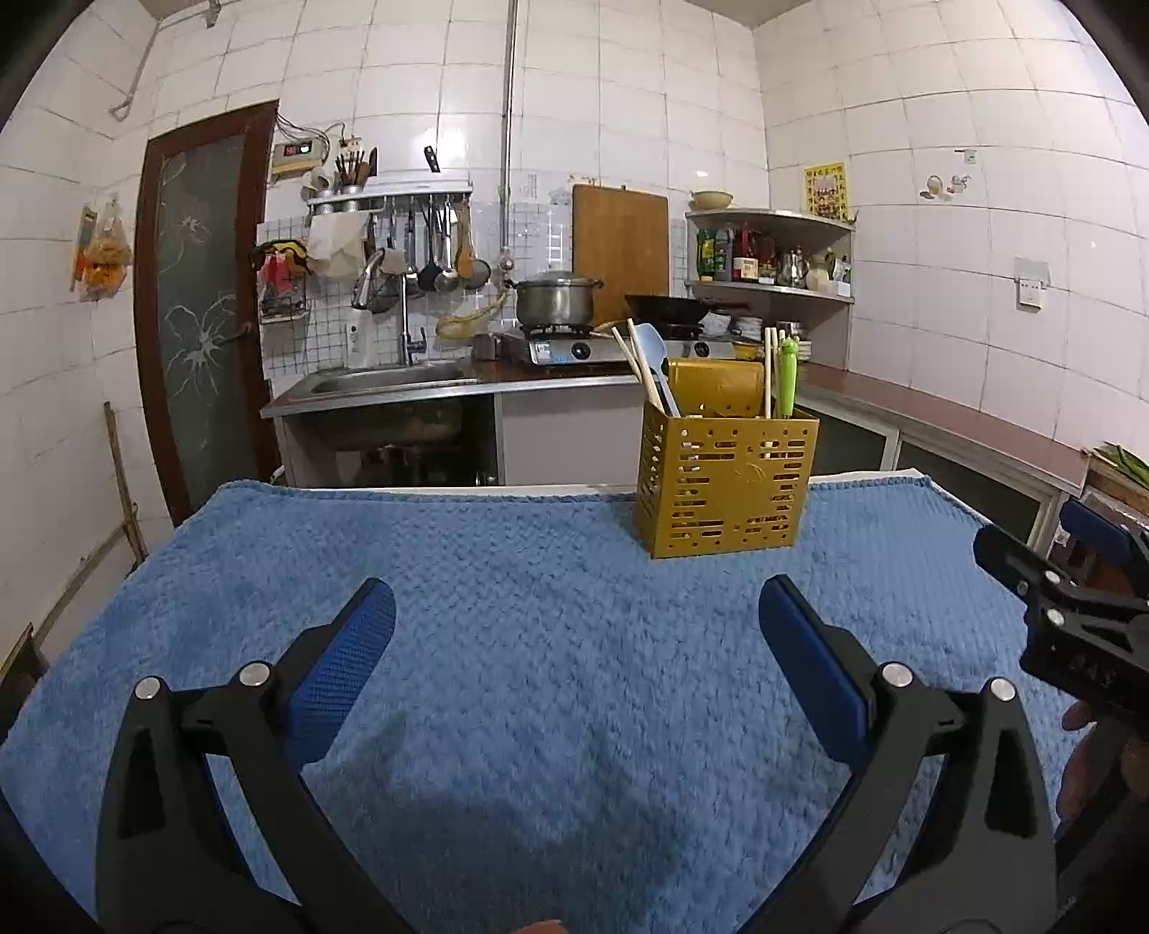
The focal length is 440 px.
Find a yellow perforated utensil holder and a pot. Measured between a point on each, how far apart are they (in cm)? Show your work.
Yellow perforated utensil holder: pixel (726, 493), depth ≈ 36.9 cm
Pot: pixel (556, 302), depth ≈ 126.9 cm
Offset across the image ≈ 52.7 cm
Depth offset = 126.9 - 36.9 = 90.0 cm
Straight-line distance = √(offset across the image² + depth offset²) = √(52.7² + 90.0²) = 104.3 cm
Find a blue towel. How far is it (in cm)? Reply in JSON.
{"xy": [539, 646], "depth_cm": 28.0}
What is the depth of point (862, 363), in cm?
154.4
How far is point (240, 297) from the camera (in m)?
1.210
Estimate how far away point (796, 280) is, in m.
1.526
